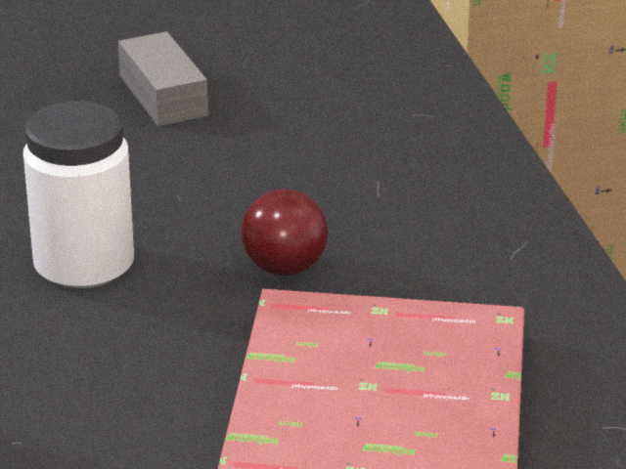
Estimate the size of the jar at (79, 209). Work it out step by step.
True size ≈ 12.0 cm
Endpoints: (71, 102), (86, 287)
Size in the image = sqrt((86 - 71)^2 + (287 - 102)^2) = 186 px
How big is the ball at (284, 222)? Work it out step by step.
True size ≈ 5.5 cm
Endpoints: (284, 190), (284, 275)
Size in the image = 275 - 190 = 85 px
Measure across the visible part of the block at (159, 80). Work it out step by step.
True size ≈ 4.9 cm
Endpoints: (137, 97), (189, 58)
Size in the image = sqrt((189 - 137)^2 + (97 - 58)^2) = 65 px
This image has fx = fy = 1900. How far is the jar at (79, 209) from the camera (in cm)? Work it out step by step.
Distance = focal length * true size / size in the image = 1900 * 12.0 / 186 = 122.6 cm
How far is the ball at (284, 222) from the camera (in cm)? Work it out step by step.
Distance = focal length * true size / size in the image = 1900 * 5.5 / 85 = 122.9 cm
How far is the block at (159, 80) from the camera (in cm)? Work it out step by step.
Distance = focal length * true size / size in the image = 1900 * 4.9 / 65 = 143.2 cm
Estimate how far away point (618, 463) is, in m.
1.098
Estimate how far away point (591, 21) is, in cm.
222.0
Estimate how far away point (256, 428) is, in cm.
108.8
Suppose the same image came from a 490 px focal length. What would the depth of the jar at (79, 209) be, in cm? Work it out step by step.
Distance = focal length * true size / size in the image = 490 * 12.0 / 186 = 31.6 cm
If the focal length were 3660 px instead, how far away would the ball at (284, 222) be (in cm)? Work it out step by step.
Distance = focal length * true size / size in the image = 3660 * 5.5 / 85 = 236.8 cm
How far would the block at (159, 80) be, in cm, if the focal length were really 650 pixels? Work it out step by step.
Distance = focal length * true size / size in the image = 650 * 4.9 / 65 = 49.0 cm
